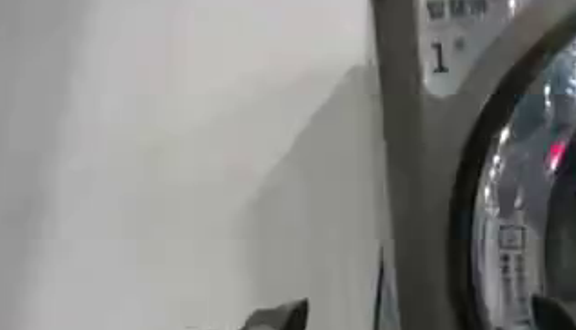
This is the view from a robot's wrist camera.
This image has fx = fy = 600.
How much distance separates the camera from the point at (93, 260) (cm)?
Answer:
147.7cm
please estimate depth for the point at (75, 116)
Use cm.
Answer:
152.6cm
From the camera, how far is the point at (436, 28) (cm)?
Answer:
61.7cm
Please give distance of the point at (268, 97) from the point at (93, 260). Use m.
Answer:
0.549m
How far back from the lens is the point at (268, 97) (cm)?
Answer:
146.6cm
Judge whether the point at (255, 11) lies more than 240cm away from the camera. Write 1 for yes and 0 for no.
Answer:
0
